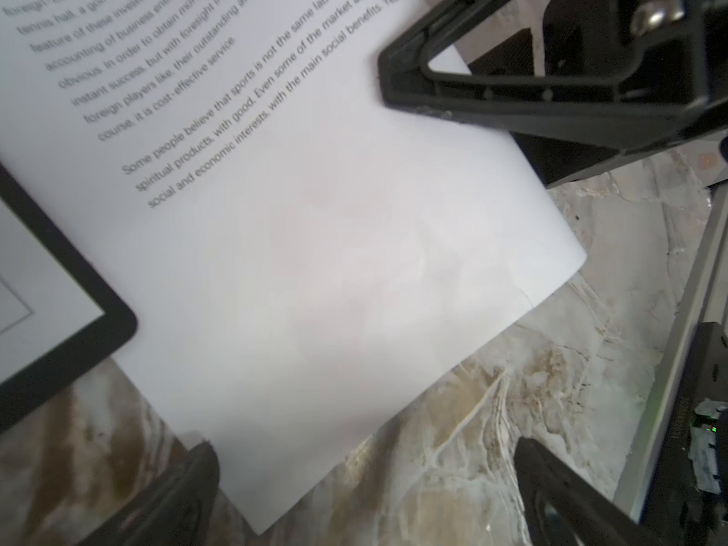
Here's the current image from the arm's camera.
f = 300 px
[INFO] the text sheet located at column 312, row 237 camera depth (mm): 100
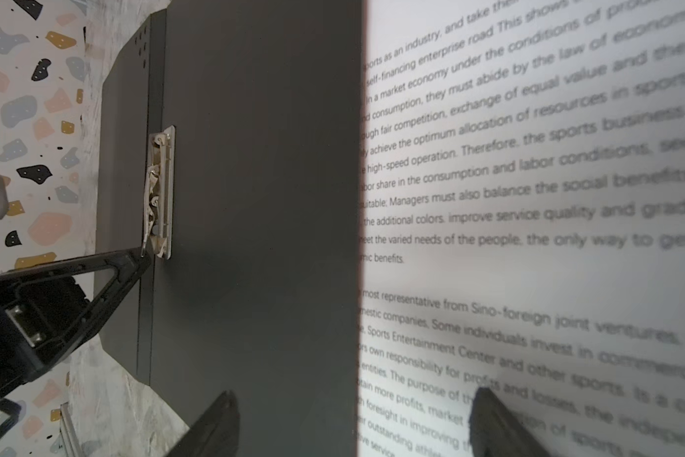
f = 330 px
[INFO] the text sheet located at column 556, row 155 camera depth (mm): 85
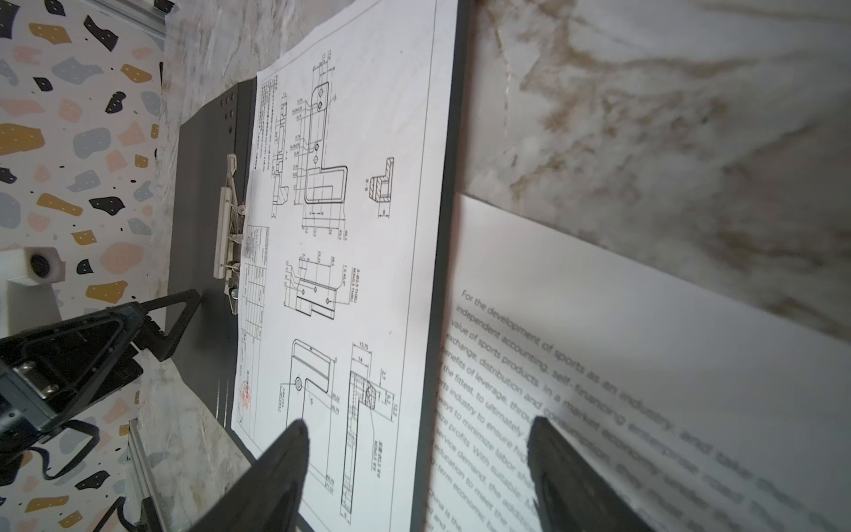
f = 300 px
[INFO] the drawing sheet located at column 364, row 257 camera depth (mm): 163
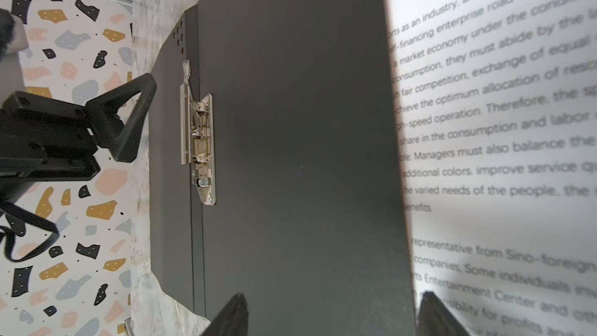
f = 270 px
[INFO] the text sheet located at column 560, row 121 camera depth (mm): 77
